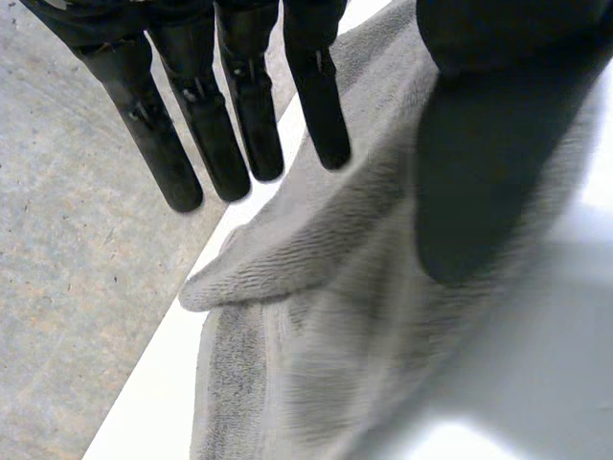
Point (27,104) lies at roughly 0.559 m from the camera.
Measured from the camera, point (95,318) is 0.600 m away.
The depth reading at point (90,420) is 0.597 m.
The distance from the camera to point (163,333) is 0.609 m.
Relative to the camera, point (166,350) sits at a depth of 0.563 m.
